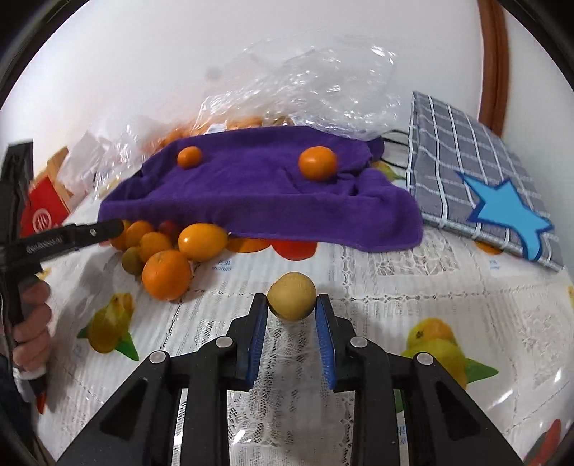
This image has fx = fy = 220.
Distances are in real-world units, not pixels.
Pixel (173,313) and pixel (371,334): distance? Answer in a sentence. The distance separating pixel (173,313) and pixel (371,334) is roughly 6 inches.
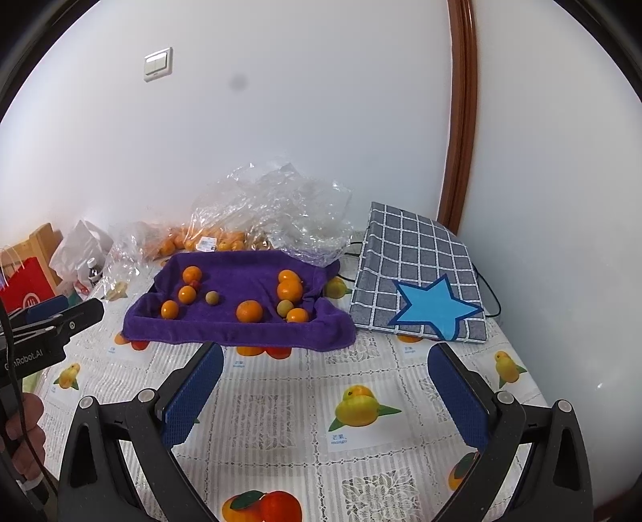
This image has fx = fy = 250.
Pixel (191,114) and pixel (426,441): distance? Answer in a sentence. The distance separating pixel (191,114) and pixel (426,441) is roughly 31 inches.
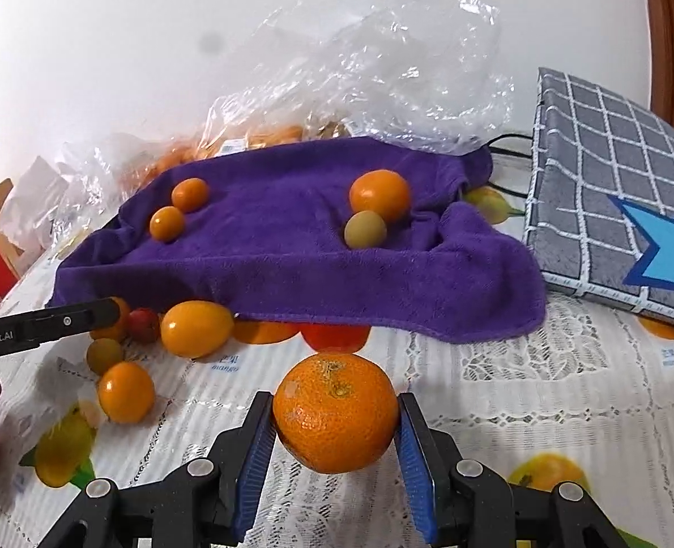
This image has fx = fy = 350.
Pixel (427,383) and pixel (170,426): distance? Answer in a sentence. The distance separating pixel (427,383) and pixel (170,426) is roughly 5 inches.
